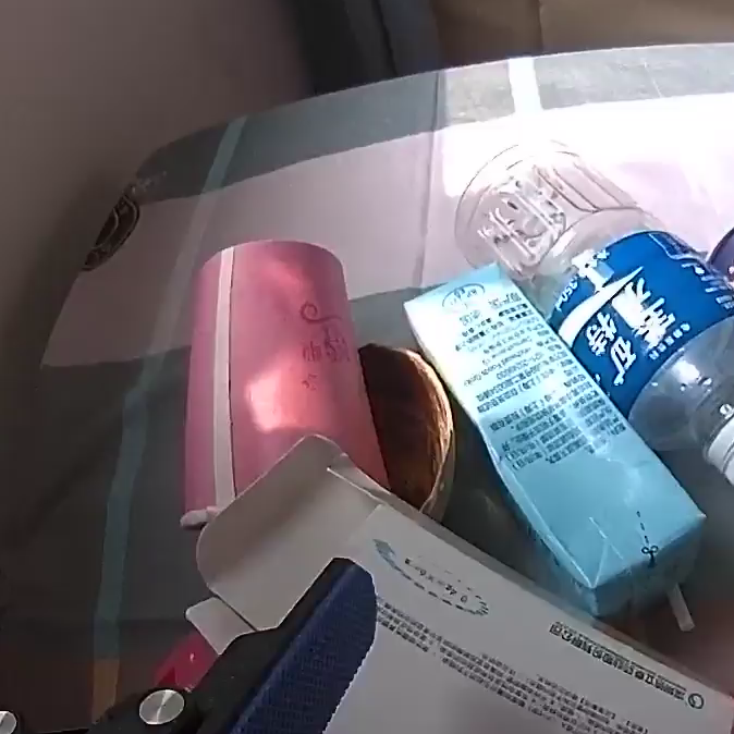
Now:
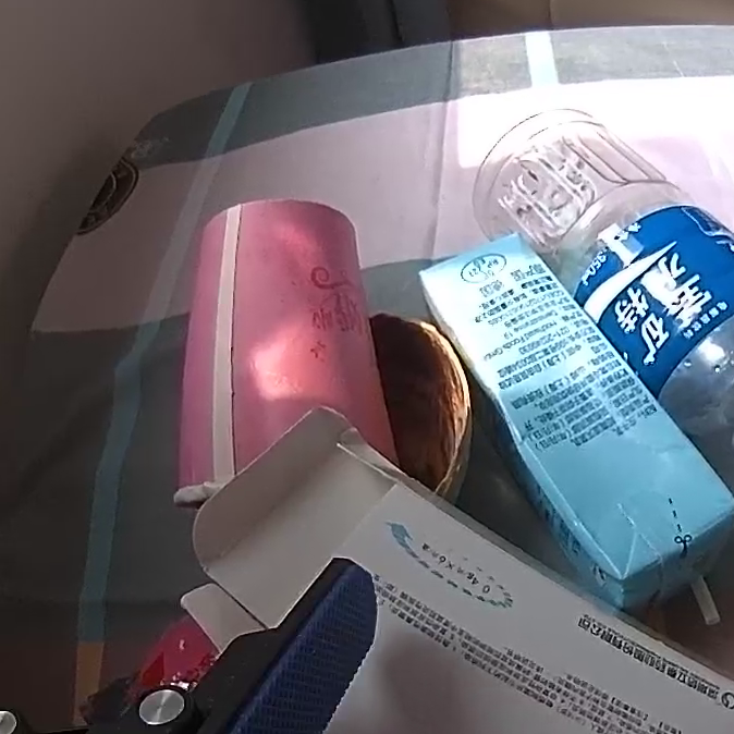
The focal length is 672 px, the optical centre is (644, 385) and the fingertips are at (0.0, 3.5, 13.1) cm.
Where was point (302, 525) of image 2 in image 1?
[297, 543]
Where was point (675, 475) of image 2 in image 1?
[644, 489]
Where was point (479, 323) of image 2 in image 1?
[460, 351]
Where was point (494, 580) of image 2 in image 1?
[472, 591]
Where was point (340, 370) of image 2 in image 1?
[330, 399]
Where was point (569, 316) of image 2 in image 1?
[543, 341]
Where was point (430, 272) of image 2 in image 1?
[415, 303]
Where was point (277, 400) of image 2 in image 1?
[272, 429]
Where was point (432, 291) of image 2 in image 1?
[416, 321]
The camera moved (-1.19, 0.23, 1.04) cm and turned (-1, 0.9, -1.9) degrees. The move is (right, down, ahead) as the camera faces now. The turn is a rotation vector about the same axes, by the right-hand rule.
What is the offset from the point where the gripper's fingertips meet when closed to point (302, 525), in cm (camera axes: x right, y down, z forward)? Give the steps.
In image 1: (297, 543)
Lens distortion: too large to triangulate
Estimated depth ≈ 13.6 cm
Right of the camera ≈ -7.8 cm
Down from the camera ≈ 3.2 cm
From the fingertips = (right, down, depth) - fingertips = (-7.8, 3.2, 13.6) - (0.0, 3.5, 13.1) = (-7.8, -0.3, 0.5) cm
If I closed now, would that point be between the fingertips? no
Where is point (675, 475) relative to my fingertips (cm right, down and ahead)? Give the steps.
In image 1: (644, 489)
Lens distortion: small
Corrected for the turn = (644, 489) rotated by (1, -0.9, 1.9) degrees = (630, 477)
Parallax in x = 630 - 675 = -45 px
Pixels from centre = 630 - 644 = -14 px
Depth = (focal length * move right - pixels from centre * move ahead) / parallax = (672 * (-1.19) - (-14) * 1.04) / (-45) = (-799.68 - (-14.56)) / (-45) = -785.12 / (-45) = 17.4 cm
Right of the camera = (x - centre x) * depth / focal length = (675 - 644) * 17.4 / 672 = 0.8 cm
Down from the camera = (y - centre y) * depth / focal length = (475 - 385) * 17.4 / 672 = 2.3 cm
From the fingertips = (right, down, depth) - fingertips = (0.8, 2.3, 17.4) - (0.0, 3.5, 13.1) = (0.8, -1.2, 4.3) cm
If I closed now, would that point be between the fingertips? no
